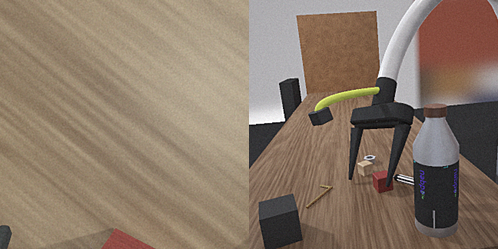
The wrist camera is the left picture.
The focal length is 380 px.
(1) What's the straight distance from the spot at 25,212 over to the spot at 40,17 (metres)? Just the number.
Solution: 0.084
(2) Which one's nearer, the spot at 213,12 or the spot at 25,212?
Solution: spot at 213,12
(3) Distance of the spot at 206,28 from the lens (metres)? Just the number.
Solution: 0.137
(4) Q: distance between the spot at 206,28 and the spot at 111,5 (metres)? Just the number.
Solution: 0.037
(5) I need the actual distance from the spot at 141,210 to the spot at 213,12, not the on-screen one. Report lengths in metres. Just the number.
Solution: 0.083
